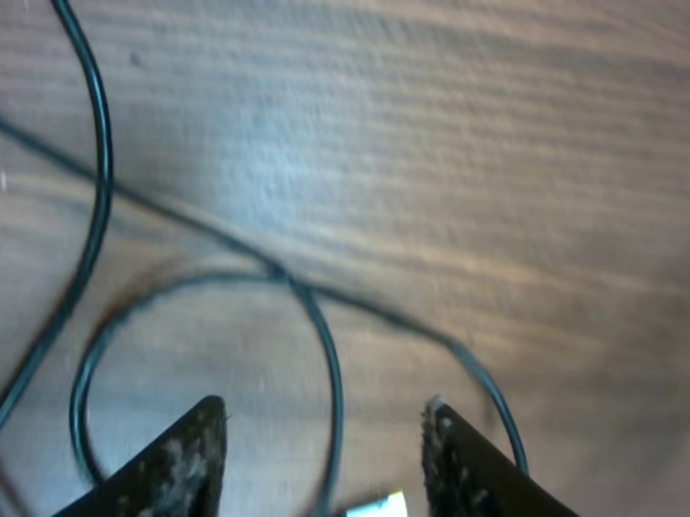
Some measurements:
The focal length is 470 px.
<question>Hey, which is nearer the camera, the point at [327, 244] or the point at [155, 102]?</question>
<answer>the point at [155, 102]</answer>
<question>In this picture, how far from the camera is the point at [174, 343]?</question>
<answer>17.5 cm</answer>
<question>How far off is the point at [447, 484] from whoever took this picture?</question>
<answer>7.9 cm</answer>
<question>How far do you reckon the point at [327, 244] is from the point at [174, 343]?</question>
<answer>7.0 cm</answer>
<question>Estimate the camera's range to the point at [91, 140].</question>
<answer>15.7 cm</answer>
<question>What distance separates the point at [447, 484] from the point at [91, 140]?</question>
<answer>15.3 cm</answer>
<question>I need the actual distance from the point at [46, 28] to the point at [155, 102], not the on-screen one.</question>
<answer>4.0 cm</answer>
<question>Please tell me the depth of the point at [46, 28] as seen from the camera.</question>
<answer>14.9 cm</answer>
